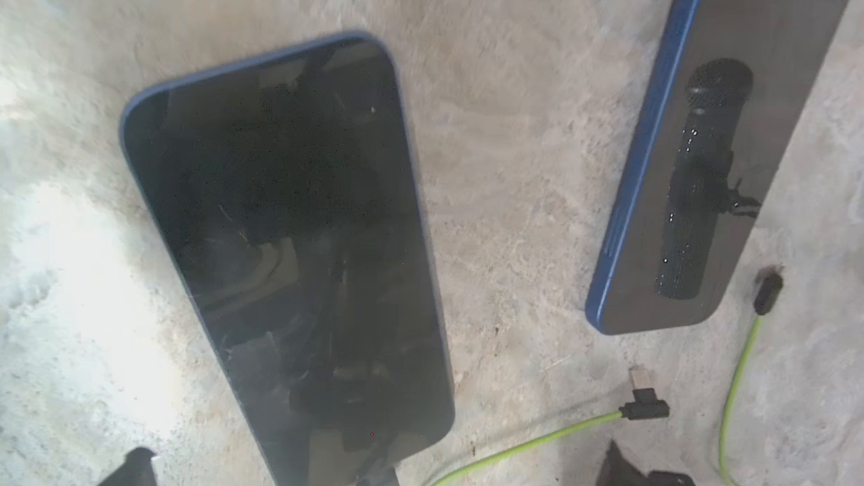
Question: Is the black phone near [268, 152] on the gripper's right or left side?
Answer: left

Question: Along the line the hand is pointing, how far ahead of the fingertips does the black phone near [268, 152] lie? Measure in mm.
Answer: 51

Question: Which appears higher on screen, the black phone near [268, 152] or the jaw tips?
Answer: the black phone near [268, 152]

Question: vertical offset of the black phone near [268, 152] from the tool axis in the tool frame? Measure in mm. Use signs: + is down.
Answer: -45

